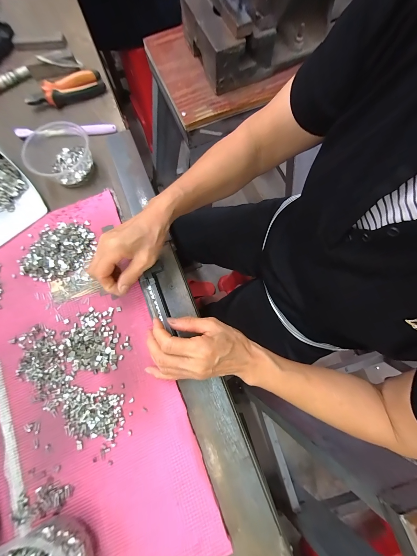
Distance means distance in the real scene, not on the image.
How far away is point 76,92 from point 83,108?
1.15 inches

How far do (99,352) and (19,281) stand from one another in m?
0.18

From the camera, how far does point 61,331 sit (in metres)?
0.32

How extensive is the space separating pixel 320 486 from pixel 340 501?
15.3 cm

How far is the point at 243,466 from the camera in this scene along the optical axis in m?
0.28

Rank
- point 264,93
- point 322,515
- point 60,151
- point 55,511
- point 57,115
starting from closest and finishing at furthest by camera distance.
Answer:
point 55,511 → point 60,151 → point 57,115 → point 264,93 → point 322,515

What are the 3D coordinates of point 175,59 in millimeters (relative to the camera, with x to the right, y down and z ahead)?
(-81, -527, 516)

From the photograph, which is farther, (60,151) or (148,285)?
(60,151)

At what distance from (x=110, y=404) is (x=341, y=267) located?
337mm

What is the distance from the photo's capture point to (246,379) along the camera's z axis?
283 millimetres

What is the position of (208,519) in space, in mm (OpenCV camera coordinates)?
(0, 288, 254)

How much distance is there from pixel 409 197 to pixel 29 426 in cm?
48.9

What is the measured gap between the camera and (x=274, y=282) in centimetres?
43.3

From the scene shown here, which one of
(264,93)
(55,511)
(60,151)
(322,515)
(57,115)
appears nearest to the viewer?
(55,511)

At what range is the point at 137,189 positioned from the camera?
1.242 feet

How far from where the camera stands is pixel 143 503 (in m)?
0.26

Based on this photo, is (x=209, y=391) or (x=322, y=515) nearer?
(x=209, y=391)

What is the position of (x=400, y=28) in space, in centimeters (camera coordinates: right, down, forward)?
(14.1, -18.4, 15.7)

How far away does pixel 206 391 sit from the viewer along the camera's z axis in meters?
0.30

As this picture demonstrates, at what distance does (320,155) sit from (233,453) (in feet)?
1.30

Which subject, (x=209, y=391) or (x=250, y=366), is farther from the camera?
(x=209, y=391)

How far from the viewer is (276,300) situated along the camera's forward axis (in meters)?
0.45

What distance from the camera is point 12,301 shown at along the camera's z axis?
13.01 inches
